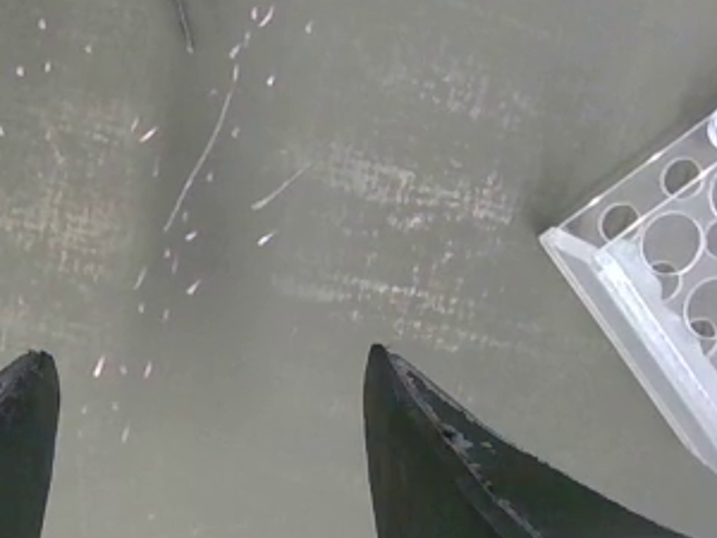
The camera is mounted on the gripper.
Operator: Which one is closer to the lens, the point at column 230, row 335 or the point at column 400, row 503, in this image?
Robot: The point at column 400, row 503
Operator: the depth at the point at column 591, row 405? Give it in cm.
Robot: 26.4 cm
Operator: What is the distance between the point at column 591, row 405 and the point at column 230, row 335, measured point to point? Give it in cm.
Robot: 10.0 cm
